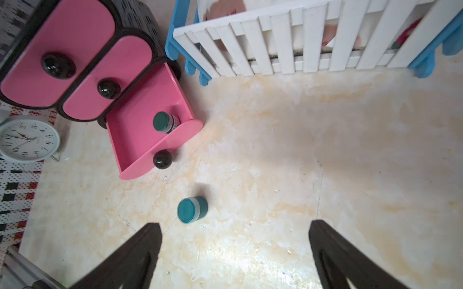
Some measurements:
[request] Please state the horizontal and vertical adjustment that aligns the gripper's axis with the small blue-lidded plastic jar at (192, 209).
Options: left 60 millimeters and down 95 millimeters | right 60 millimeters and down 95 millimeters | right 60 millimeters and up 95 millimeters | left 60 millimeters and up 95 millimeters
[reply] left 60 millimeters and down 95 millimeters
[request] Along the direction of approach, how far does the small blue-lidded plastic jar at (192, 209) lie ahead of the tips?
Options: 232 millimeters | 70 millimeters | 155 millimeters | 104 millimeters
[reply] 104 millimeters
